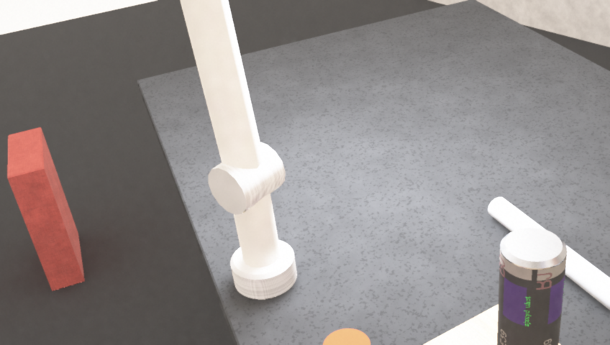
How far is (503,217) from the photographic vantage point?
2.702 ft

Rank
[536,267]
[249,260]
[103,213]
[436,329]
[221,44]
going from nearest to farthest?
[536,267] < [221,44] < [436,329] < [249,260] < [103,213]

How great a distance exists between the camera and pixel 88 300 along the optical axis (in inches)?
89.17

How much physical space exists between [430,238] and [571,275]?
16.3 cm

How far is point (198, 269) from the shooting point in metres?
2.33

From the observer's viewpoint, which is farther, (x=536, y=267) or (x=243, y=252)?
(x=243, y=252)

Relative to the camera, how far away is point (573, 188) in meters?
0.89

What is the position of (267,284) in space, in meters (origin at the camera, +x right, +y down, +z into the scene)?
(-0.040, 0.118, 0.766)

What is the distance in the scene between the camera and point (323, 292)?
78.1cm

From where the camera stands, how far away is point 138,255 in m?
2.43

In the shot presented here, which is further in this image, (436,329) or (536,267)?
(436,329)

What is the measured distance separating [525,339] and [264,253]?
27.6 cm

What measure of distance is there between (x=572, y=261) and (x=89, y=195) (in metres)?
2.33

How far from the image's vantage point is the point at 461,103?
1.10 m

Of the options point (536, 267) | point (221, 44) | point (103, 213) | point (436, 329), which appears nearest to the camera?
point (536, 267)

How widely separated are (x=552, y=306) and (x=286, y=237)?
0.35 metres

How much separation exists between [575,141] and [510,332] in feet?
1.42

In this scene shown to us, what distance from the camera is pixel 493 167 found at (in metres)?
0.95

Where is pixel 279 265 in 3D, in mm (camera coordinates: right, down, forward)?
(-27, 99, 772)

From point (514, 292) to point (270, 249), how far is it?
26.6 cm

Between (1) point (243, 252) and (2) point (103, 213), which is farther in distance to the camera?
(2) point (103, 213)

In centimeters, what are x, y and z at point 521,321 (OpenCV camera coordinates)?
(18.3, 12.6, 61.4)

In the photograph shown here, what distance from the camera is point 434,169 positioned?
95.9cm
